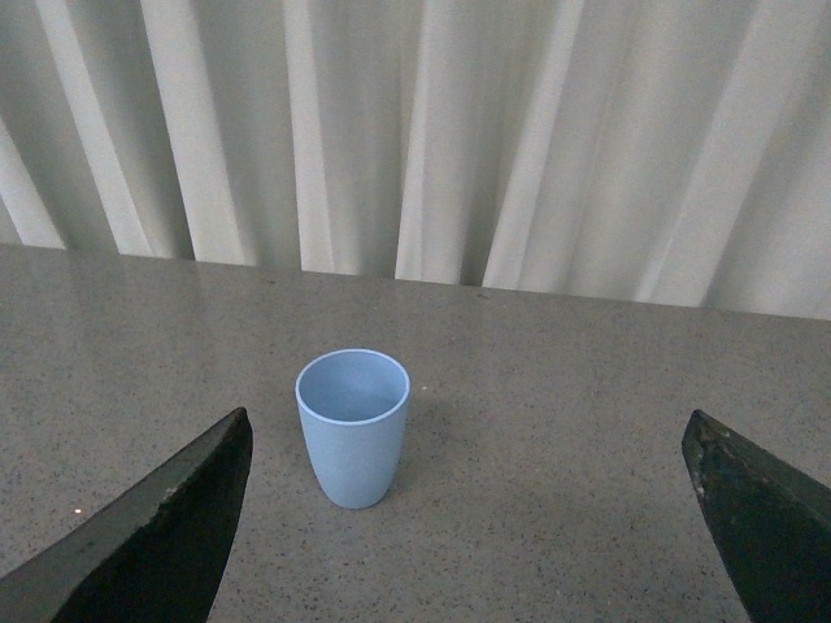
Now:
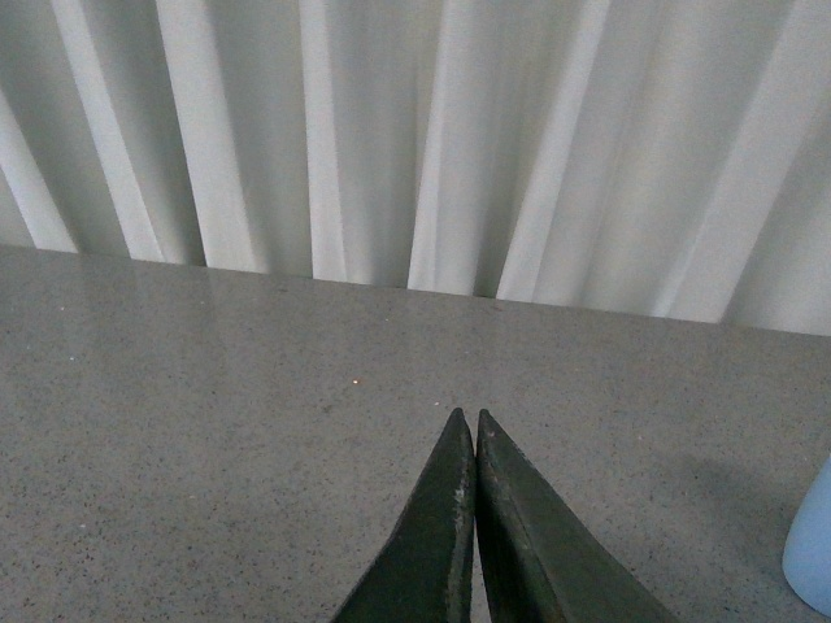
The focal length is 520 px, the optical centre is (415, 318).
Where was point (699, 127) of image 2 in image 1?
[675, 115]
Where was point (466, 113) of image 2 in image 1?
[449, 104]
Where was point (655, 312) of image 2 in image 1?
[637, 297]
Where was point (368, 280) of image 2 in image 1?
[355, 271]
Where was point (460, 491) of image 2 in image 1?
on the gripper
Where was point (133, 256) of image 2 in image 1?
[121, 251]
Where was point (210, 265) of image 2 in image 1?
[199, 259]
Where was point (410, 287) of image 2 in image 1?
[398, 277]
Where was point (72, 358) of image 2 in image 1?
[62, 351]
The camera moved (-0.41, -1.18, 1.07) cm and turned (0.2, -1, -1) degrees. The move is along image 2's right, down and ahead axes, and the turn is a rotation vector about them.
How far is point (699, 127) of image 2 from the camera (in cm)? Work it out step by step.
Match in image 1: (675, 115)
Lens distortion: small
Without the rotation = (675, 115) rotated by (-0.2, 1, 1) degrees = (690, 120)
Parallax in x = 690 − 699 = -9 px, too small to triangulate
Depth ≈ 52.9 cm
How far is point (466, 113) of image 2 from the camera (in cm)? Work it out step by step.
Match in image 1: (449, 104)
Lens distortion: small
Without the rotation = (449, 104) rotated by (-0.2, 1, 1) degrees = (462, 107)
Parallax in y = 107 − 113 = -6 px, too small to triangulate
Depth ≈ 54.6 cm
